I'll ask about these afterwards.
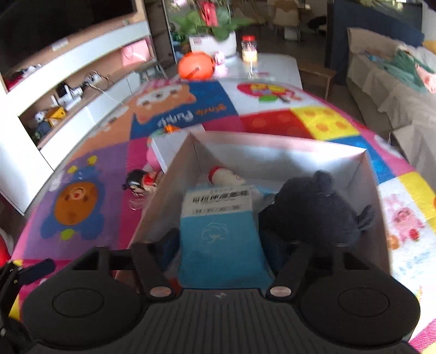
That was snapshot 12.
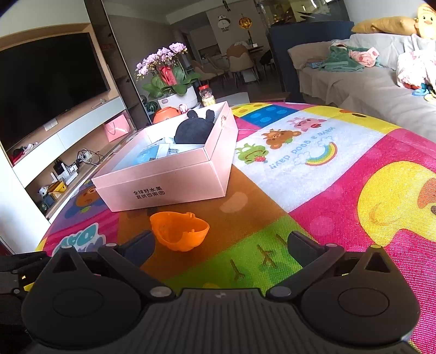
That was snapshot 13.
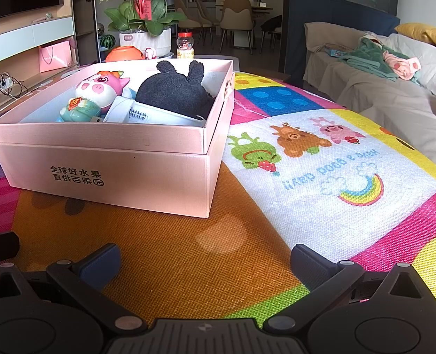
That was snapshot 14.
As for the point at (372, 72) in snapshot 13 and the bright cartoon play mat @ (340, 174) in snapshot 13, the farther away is the point at (372, 72) in snapshot 13.
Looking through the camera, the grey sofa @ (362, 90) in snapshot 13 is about 67.5 centimeters away.
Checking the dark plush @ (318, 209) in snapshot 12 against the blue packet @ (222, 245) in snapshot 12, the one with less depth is the blue packet.
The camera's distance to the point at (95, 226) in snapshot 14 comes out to 16.7 centimeters.
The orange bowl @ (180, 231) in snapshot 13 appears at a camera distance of 19.6 centimeters.
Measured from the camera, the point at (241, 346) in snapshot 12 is 3.6 centimeters away.
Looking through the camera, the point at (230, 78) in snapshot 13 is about 411.1 centimeters away.
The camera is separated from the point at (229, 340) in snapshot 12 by 3.9 centimeters.
